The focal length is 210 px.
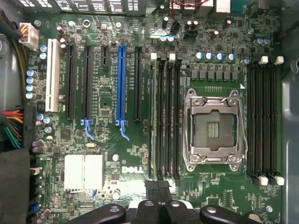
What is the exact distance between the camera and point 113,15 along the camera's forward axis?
26.2cm

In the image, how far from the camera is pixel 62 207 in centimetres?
25.1

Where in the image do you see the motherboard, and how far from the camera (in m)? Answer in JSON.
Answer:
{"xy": [111, 103], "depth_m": 0.258}

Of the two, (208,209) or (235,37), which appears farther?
(235,37)

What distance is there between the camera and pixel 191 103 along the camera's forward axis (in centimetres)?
25.9

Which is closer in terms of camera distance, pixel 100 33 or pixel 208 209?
pixel 208 209

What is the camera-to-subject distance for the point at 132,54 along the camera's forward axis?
0.26 m

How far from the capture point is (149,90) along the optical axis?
0.858 ft

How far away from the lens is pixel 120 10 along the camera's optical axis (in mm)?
252

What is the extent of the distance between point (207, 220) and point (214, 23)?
24.8 cm

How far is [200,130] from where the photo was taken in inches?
10.26

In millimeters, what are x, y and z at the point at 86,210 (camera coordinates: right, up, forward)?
(-77, -121, 253)

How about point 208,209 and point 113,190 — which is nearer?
point 208,209

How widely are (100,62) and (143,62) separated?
5.2 cm

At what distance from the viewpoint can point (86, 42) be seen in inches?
10.19

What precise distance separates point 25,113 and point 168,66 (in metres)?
0.18

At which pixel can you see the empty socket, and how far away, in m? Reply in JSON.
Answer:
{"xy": [212, 131], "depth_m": 0.262}

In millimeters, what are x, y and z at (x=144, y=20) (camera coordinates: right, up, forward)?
(-6, 118, 264)

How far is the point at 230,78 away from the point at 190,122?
0.251ft
